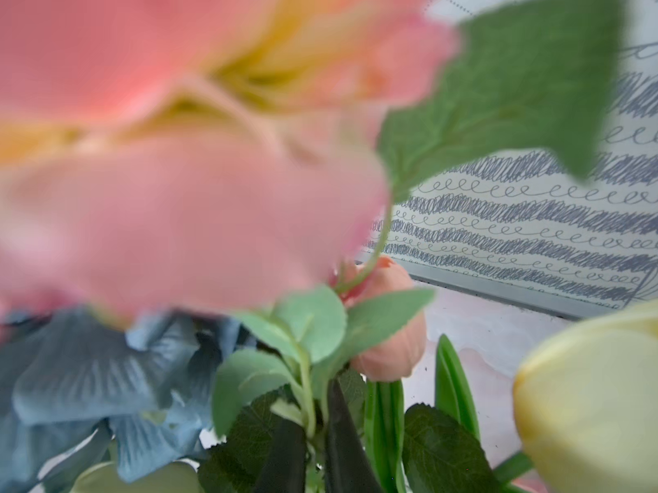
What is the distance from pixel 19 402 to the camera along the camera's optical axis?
6.2cm

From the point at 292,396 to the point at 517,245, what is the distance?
346 millimetres

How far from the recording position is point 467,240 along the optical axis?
1.219 feet

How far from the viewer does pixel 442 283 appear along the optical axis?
43.0cm

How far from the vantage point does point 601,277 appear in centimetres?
31.8

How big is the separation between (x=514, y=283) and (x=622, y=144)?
8.38 inches

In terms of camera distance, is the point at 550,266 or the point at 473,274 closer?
the point at 550,266

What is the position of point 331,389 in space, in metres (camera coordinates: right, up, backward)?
(0.000, -0.041, -0.086)

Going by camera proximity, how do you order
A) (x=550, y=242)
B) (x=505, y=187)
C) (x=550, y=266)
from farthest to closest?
(x=550, y=266), (x=550, y=242), (x=505, y=187)

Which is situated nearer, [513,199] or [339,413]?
[339,413]

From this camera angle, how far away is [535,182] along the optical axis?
10.63 inches

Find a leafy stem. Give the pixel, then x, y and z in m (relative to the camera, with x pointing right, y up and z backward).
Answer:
(306,385), at (-0.007, -0.037, -0.080)

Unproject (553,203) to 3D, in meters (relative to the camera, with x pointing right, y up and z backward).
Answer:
(0.213, 0.038, -0.279)

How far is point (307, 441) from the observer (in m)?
0.075

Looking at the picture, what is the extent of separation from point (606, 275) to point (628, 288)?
0.026 m

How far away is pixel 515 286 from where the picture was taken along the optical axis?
1.287 feet

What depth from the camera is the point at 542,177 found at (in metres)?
0.263

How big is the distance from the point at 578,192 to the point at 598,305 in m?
0.171
